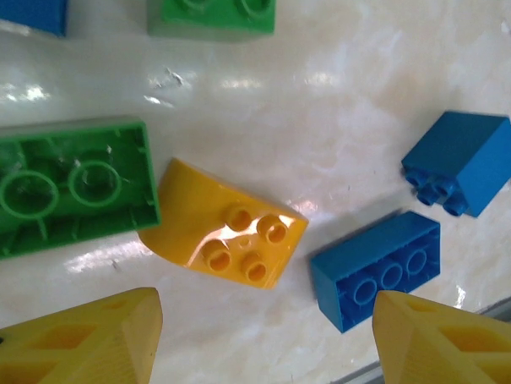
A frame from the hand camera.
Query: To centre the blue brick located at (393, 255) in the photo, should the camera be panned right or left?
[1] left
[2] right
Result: [2] right
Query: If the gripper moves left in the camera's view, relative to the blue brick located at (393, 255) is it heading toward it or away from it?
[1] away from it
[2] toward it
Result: [1] away from it
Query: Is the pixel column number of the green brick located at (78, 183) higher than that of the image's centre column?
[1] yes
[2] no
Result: [2] no
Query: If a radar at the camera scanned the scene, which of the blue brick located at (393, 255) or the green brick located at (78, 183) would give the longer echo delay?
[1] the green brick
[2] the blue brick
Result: [2] the blue brick
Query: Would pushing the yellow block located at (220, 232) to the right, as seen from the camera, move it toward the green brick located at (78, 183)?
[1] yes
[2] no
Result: [2] no
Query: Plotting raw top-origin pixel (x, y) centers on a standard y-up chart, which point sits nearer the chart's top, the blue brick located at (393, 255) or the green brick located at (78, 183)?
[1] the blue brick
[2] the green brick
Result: [1] the blue brick
